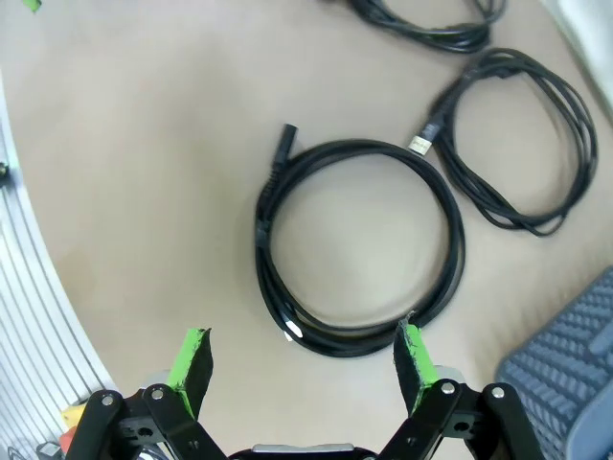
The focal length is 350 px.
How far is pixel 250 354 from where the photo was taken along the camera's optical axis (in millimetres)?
264

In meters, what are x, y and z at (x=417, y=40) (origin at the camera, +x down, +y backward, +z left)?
(-0.171, -0.257, -0.097)

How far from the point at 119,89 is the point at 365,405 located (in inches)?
13.80

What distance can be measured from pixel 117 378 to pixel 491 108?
1.366 ft

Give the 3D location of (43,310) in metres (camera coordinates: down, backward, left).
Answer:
(0.108, -0.398, 0.386)

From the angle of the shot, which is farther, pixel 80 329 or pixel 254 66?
pixel 80 329

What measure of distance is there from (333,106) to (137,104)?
168 mm

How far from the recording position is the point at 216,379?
26.4 cm

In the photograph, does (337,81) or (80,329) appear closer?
(337,81)

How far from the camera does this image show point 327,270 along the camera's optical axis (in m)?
0.265

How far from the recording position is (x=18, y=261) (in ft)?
1.294

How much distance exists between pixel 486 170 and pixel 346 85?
0.456 ft

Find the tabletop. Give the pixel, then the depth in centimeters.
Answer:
(145, 144), 26.1 centimeters

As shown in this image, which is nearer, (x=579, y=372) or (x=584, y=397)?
(x=584, y=397)

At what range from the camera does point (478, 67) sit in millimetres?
250

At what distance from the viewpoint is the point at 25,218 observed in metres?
0.392

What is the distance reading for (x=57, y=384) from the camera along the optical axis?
0.400 meters

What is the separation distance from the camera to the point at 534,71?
245 mm
